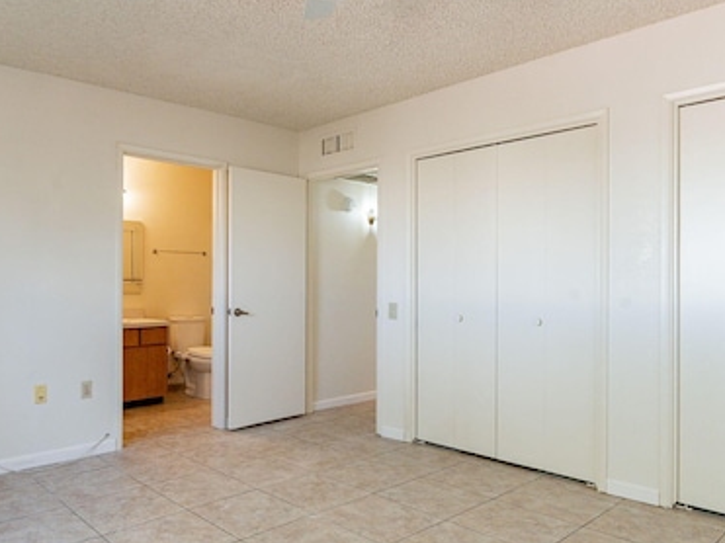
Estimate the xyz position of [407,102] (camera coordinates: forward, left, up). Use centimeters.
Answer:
(415, -29, 121)

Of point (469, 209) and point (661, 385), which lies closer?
point (661, 385)

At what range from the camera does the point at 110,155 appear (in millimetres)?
3561

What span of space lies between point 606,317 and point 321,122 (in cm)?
259

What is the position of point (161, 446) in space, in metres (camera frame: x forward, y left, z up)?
(3.66, 1.41, -1.22)

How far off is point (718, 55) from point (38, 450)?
14.0 feet

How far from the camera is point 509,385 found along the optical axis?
3.68 meters

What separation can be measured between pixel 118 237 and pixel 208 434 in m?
1.60

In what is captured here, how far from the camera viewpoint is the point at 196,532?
94.4 inches

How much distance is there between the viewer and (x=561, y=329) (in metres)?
3.48

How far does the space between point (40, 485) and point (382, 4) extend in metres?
3.11

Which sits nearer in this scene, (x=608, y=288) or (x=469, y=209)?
(x=608, y=288)

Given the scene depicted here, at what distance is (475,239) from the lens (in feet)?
12.6

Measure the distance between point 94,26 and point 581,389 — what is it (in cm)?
331

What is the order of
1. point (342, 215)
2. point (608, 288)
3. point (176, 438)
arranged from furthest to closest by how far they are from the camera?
point (342, 215)
point (176, 438)
point (608, 288)

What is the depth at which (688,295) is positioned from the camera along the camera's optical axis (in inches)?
120

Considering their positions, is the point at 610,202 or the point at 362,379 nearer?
the point at 610,202

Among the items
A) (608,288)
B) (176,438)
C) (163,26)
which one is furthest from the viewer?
(176,438)

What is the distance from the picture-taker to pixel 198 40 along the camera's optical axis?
9.64ft

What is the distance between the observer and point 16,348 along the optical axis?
10.1 ft

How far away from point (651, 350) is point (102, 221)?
10.8 feet

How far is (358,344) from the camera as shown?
17.4 ft

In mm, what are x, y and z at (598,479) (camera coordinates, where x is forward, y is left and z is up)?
(3268, -1264, -1151)
